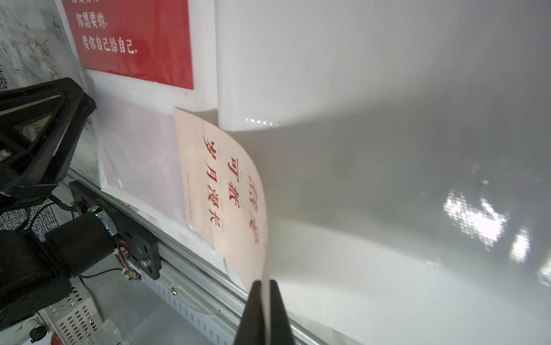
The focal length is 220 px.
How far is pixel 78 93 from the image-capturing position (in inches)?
6.60

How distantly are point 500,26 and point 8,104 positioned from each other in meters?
0.262

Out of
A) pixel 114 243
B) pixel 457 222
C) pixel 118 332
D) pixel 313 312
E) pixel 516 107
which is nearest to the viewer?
pixel 516 107

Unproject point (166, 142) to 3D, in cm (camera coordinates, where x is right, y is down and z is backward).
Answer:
(-8.3, -2.2, -16.6)

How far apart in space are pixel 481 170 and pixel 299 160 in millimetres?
71

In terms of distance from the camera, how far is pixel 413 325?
12.6cm

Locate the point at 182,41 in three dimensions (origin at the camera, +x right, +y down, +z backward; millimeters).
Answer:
(-51, -67, -120)

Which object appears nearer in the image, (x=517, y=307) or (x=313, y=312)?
(x=517, y=307)

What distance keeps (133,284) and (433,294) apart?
421 millimetres

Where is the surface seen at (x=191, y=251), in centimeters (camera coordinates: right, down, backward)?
(-8.9, 7.7, -23.4)

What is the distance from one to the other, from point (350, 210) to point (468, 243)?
4.8 cm

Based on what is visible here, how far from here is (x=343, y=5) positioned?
0.274 ft

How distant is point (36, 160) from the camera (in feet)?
0.486

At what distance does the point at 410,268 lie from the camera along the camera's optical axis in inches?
4.48

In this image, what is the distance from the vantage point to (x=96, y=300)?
57.8 centimetres

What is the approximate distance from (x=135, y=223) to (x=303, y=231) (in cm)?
23.6

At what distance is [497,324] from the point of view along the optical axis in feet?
0.345

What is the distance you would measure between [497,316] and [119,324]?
2.295ft

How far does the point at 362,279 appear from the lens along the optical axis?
13.1 cm

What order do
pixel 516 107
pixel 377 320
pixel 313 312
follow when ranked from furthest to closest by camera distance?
pixel 313 312 > pixel 377 320 > pixel 516 107

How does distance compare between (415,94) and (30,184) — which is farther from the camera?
(30,184)

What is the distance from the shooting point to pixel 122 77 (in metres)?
0.161
